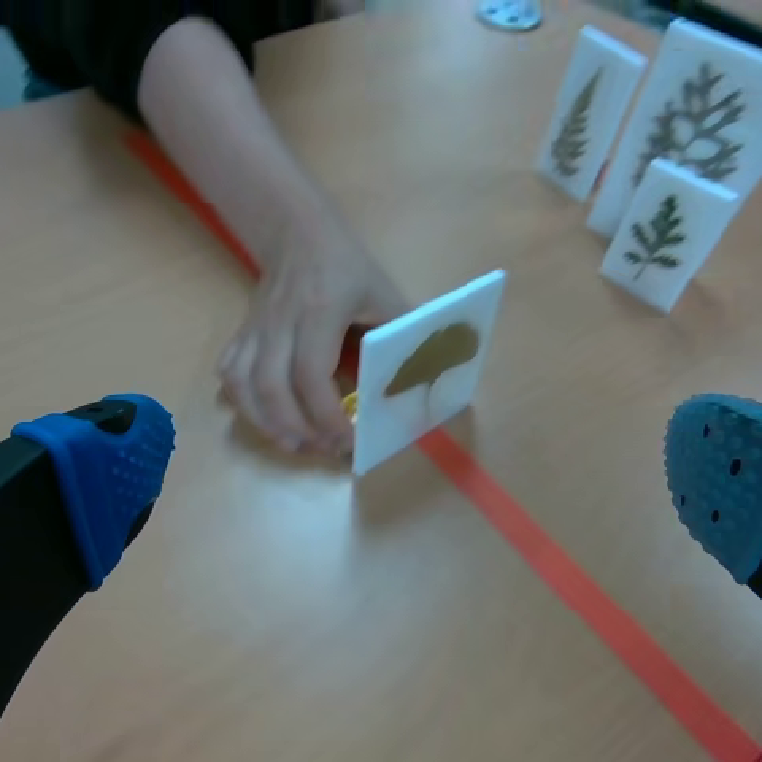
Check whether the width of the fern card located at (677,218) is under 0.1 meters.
yes
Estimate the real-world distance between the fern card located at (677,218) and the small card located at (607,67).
0.135 meters
